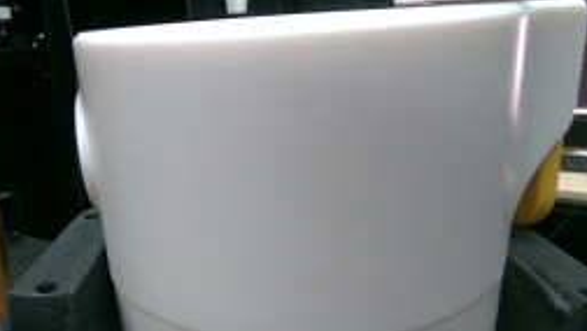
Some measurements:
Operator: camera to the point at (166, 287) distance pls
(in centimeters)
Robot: 6.1 centimeters
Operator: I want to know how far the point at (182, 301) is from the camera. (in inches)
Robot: 2.4 inches
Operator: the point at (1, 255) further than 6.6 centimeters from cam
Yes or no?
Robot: yes
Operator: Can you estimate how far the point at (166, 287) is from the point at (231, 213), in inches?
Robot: 0.6 inches
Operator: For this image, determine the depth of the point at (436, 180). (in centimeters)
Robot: 5.7 centimeters
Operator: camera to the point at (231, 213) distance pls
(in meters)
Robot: 0.055 meters
